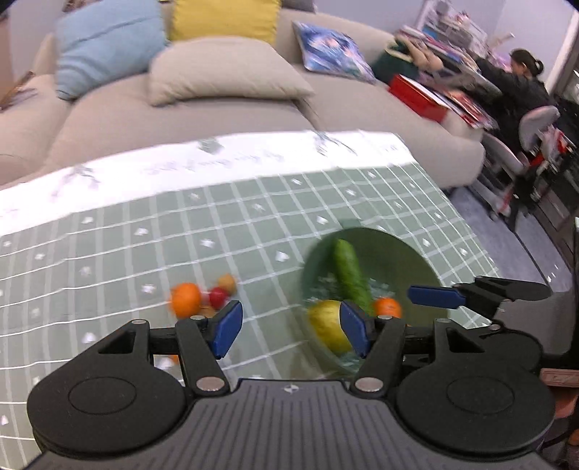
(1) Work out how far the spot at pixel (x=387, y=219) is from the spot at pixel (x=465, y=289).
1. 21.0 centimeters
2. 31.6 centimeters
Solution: 2
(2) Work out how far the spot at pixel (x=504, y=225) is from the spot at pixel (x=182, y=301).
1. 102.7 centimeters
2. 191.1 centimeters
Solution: 2
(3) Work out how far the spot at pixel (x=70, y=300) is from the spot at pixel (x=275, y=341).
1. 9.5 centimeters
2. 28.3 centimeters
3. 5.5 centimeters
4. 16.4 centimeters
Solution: 2
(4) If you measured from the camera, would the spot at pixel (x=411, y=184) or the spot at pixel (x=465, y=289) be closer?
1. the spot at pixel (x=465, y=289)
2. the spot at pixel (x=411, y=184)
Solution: 1
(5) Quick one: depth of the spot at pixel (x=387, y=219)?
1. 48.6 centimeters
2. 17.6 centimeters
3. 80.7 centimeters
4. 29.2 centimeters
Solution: 1
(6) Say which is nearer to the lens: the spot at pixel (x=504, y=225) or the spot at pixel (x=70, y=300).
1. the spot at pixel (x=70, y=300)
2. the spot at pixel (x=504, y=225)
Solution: 1
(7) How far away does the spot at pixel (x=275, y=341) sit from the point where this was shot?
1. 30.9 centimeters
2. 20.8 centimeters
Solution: 1
